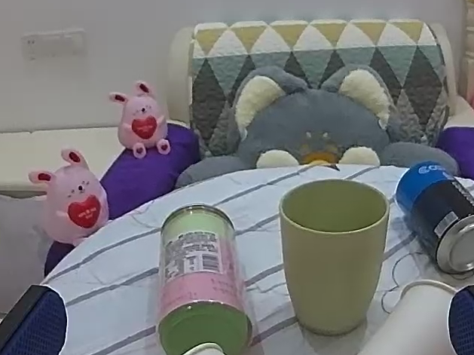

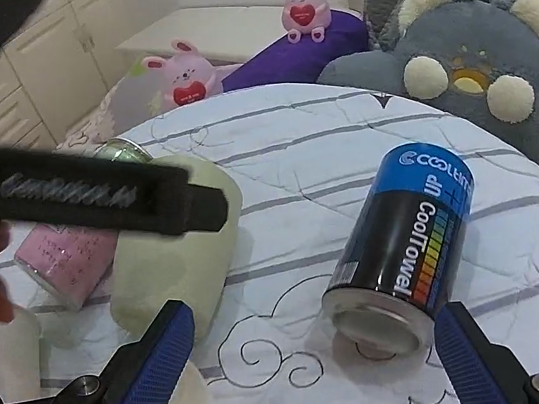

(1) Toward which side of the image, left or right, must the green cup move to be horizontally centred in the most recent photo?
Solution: right
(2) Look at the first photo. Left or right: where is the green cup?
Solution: right
